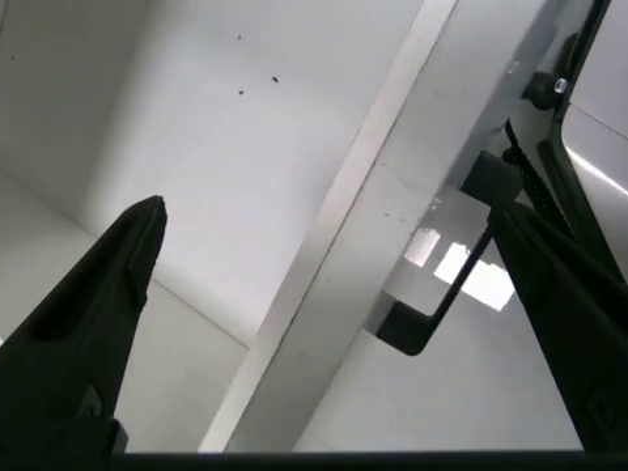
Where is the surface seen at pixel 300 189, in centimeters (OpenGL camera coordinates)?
(-1.0, 3.4, -31.4)

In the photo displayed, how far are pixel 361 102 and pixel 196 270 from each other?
0.181 metres

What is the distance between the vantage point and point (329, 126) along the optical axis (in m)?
0.303

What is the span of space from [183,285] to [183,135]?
0.397 feet

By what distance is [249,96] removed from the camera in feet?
1.040

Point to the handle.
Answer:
(407, 329)

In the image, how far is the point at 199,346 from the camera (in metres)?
0.314

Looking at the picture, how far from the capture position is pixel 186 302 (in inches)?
13.88

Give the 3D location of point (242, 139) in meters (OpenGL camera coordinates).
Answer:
(-0.053, 0.072, -0.322)

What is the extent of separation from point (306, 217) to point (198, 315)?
0.122m

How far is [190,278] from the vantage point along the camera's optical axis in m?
0.349

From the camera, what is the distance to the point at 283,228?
32.1cm

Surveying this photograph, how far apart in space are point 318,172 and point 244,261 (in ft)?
0.297

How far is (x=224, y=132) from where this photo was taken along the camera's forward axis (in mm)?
325

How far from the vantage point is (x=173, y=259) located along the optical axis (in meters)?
0.352
